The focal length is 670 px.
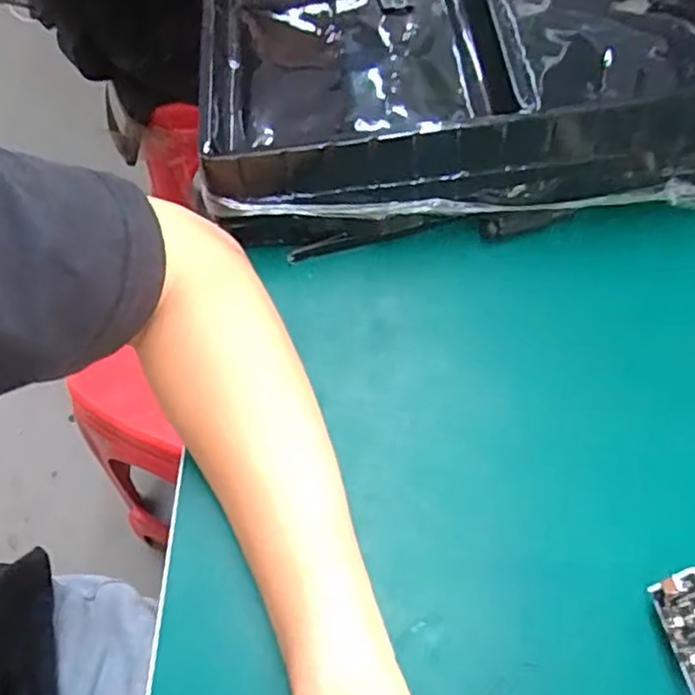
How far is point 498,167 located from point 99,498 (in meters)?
0.963

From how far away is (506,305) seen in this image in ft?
1.382

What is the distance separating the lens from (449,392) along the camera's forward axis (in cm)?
39.6

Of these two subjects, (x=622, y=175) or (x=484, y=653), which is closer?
(x=484, y=653)

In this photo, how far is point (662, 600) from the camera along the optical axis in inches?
11.78

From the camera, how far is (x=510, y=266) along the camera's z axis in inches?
16.88

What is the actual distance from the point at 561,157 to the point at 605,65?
0.102 meters

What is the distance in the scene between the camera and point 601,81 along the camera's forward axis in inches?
17.01

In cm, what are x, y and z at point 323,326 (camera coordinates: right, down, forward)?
(-1.5, -1.2, 40.4)

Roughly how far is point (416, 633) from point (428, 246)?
0.757 feet

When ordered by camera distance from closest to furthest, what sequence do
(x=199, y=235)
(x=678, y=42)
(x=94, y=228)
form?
1. (x=94, y=228)
2. (x=199, y=235)
3. (x=678, y=42)

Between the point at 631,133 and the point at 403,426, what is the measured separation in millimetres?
208

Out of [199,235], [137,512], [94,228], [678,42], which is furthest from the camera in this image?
[137,512]

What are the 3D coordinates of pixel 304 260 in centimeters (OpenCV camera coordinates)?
(-2.7, -5.4, 42.4)

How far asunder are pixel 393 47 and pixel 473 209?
0.142 meters

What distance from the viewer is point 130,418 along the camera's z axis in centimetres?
70.0

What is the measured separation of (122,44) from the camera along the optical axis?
34.20 inches

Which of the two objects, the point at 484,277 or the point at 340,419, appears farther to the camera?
the point at 484,277

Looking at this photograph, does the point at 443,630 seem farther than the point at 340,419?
No

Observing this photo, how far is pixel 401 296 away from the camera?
419 millimetres

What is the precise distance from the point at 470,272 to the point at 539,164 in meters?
0.074

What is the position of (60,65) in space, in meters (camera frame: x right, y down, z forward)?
(-1.013, -0.988, 2.392)

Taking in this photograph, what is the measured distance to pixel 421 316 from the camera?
0.413m
